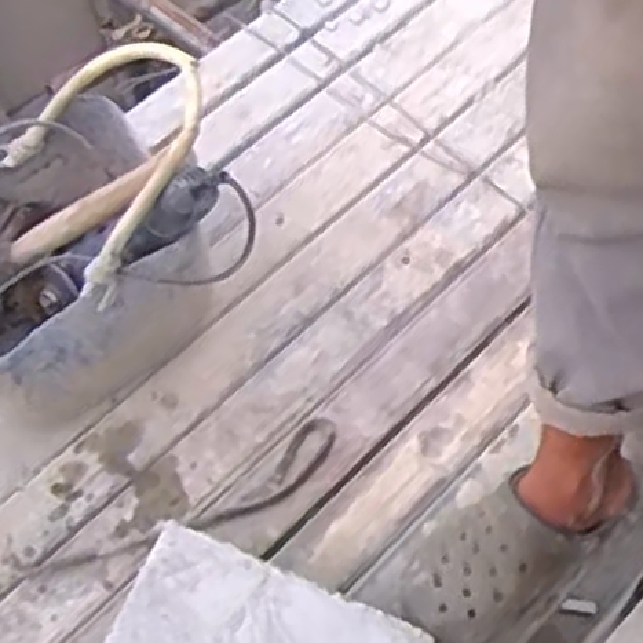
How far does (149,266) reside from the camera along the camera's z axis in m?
1.038

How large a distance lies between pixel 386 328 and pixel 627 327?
45.6 centimetres

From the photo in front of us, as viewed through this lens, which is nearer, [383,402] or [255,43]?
[383,402]

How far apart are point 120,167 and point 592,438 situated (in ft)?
2.214

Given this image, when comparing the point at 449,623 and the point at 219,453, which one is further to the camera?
the point at 219,453

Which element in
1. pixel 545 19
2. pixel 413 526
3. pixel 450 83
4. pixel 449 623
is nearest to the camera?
pixel 545 19

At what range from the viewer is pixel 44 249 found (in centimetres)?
112.1

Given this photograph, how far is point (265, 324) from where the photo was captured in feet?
4.052

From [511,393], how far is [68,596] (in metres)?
0.516

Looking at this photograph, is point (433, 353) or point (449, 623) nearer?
point (449, 623)

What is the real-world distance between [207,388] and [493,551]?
37.8 centimetres

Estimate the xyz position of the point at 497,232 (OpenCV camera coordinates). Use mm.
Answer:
(216, -110, 1281)

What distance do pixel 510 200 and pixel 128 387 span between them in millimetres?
519

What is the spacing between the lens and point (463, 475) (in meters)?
1.127

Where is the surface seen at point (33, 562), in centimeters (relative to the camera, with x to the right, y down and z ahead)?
(-30.0, 25.0, 110.4)

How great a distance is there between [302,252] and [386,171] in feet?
0.553

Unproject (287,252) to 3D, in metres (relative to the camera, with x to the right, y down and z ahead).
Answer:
(-0.042, -0.084, 1.278)

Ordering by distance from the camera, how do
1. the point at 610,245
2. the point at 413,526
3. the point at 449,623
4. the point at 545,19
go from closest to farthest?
the point at 545,19 → the point at 610,245 → the point at 449,623 → the point at 413,526

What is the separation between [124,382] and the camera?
46.76 inches

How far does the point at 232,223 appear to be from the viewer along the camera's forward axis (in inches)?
51.01

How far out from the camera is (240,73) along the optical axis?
144.0 cm

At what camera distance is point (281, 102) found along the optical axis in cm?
140.8

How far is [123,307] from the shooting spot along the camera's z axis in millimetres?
1057
